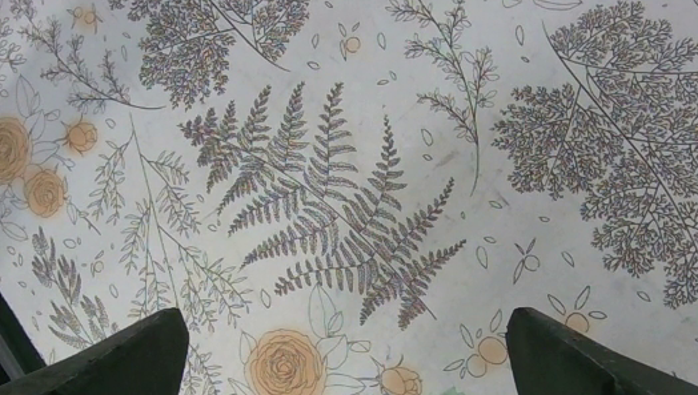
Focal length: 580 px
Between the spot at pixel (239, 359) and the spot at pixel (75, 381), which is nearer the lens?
The spot at pixel (75, 381), it seems.
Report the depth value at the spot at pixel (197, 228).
About 11.7 inches from the camera.
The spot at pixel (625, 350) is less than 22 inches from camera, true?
Yes.
